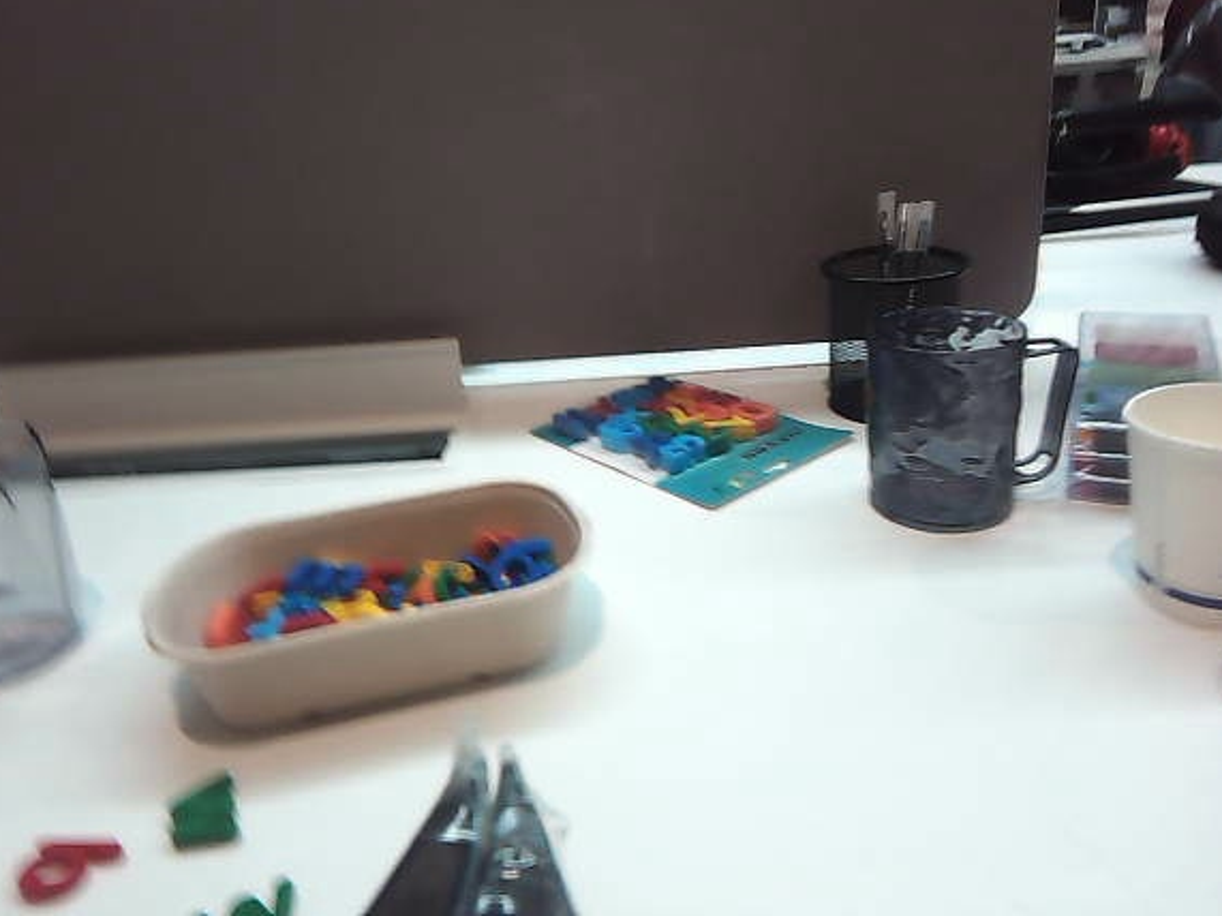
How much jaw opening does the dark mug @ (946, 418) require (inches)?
4.1 inches
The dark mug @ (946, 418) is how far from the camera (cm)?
47.7 centimetres
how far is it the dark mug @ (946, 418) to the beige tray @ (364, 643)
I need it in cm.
29.3 centimetres
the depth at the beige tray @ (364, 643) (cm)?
38.5 centimetres
